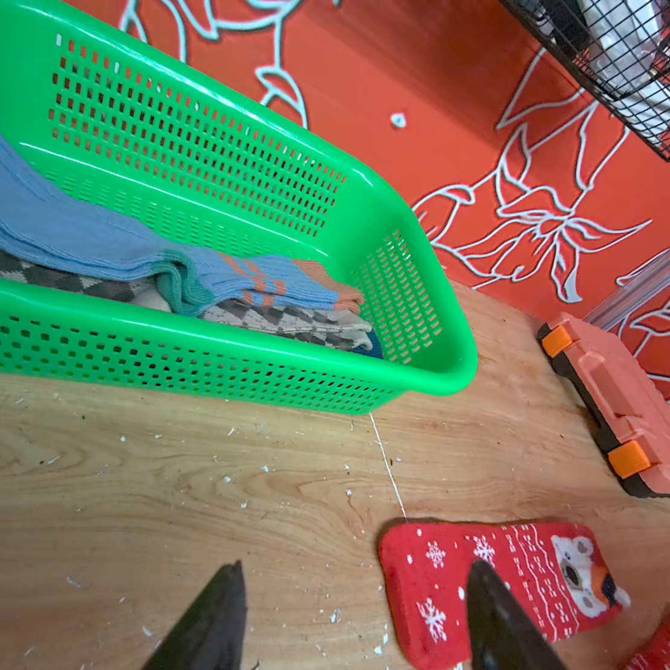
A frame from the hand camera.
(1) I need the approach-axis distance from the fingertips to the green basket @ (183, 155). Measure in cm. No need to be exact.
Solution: 32 centimeters or so.
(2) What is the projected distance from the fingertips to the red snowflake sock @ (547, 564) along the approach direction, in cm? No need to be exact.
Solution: About 17 centimeters, forward only.
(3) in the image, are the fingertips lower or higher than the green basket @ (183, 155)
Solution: The fingertips are lower in the image.
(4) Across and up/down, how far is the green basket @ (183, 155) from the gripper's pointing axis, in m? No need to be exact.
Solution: You'd move 0.14 meters left and 0.07 meters up.
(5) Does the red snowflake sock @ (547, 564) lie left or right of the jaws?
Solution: The red snowflake sock @ (547, 564)? right.
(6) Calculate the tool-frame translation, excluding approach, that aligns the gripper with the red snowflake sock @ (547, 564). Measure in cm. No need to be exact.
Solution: It's 17 centimeters right and 22 centimeters down.
